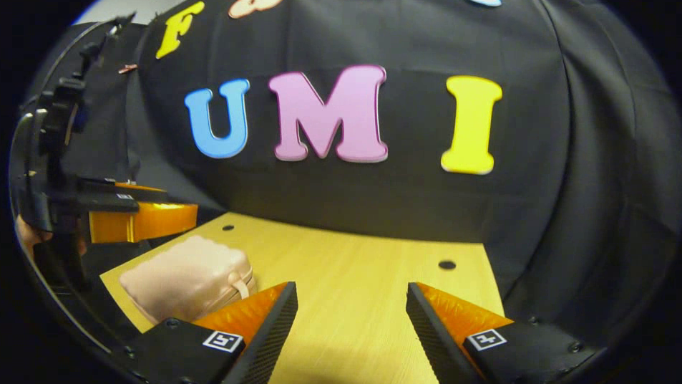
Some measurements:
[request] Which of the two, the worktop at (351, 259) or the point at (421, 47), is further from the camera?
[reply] worktop at (351, 259)
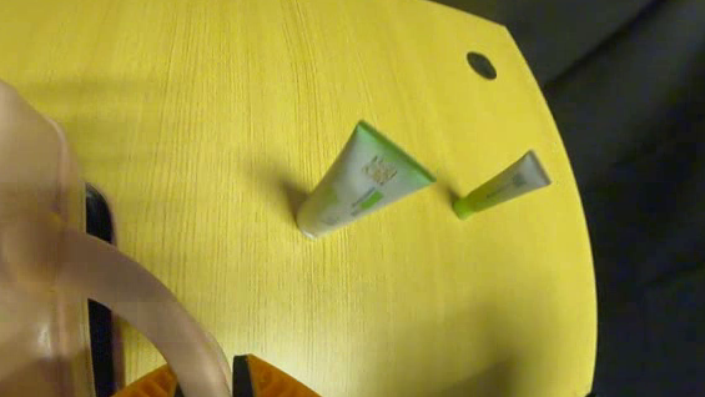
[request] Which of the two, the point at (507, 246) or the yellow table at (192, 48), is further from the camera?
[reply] point at (507, 246)
